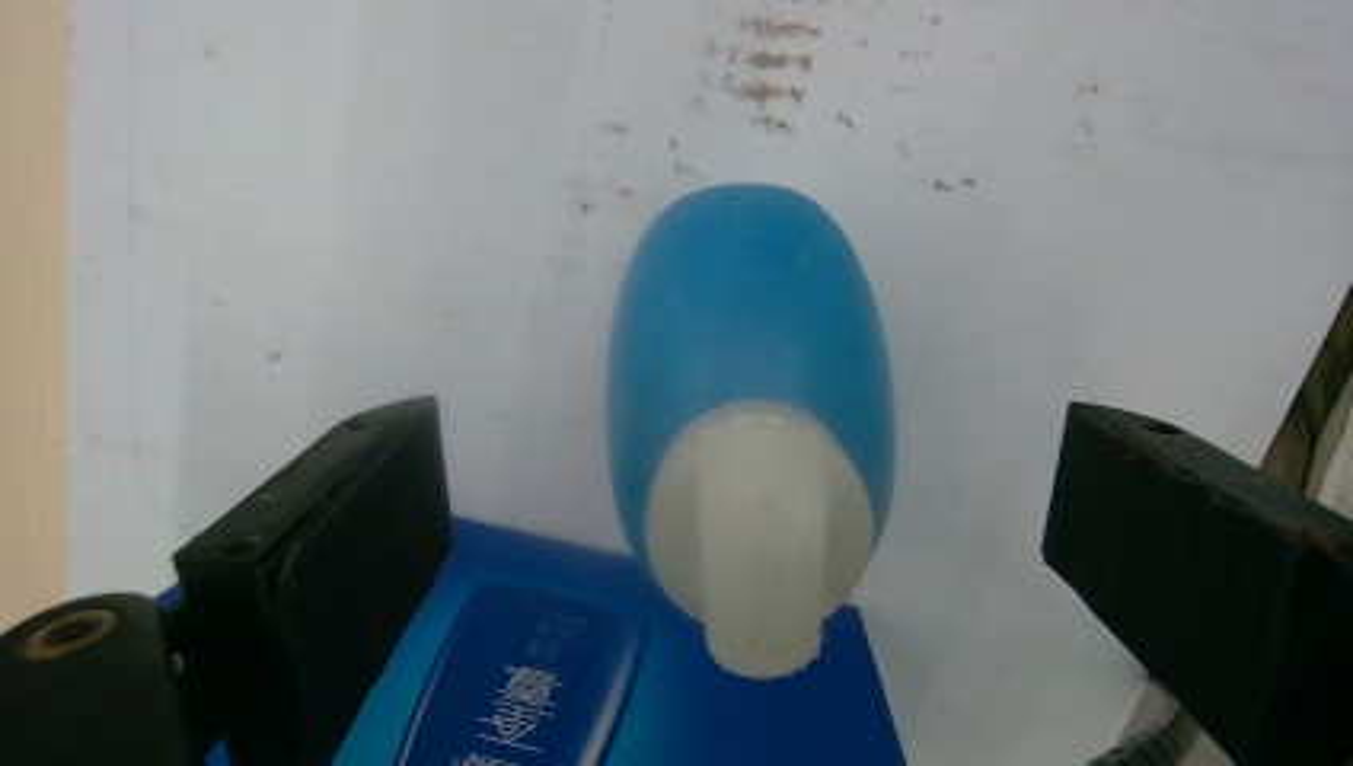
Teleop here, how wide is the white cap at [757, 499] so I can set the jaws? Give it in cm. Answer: approximately 3.1 centimetres
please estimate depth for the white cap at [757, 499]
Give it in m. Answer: approximately 0.094 metres
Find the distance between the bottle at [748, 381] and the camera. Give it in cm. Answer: approximately 10.7 centimetres
